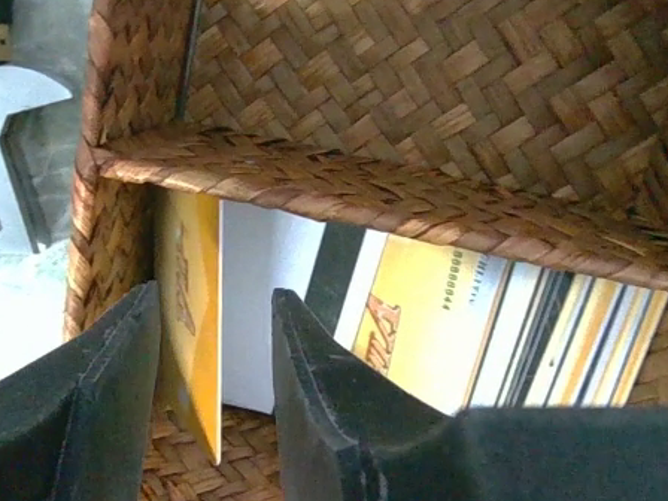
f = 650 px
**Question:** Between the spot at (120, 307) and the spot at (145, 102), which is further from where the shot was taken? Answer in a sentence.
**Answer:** For the spot at (145, 102) versus the spot at (120, 307), the deeper object is the spot at (145, 102).

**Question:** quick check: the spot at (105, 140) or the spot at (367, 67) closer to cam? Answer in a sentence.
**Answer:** Looking at the spot at (105, 140) and the spot at (367, 67), the camera sits closer to the spot at (105, 140).

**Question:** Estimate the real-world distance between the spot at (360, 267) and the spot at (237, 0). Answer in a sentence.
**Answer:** Taking depth into account, the spot at (360, 267) and the spot at (237, 0) are 9.5 cm apart.

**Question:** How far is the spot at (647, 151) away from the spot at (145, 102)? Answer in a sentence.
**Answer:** The estimated distance from the spot at (145, 102) to the spot at (647, 151) is 15.5 cm.

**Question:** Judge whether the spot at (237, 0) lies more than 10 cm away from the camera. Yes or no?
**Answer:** yes

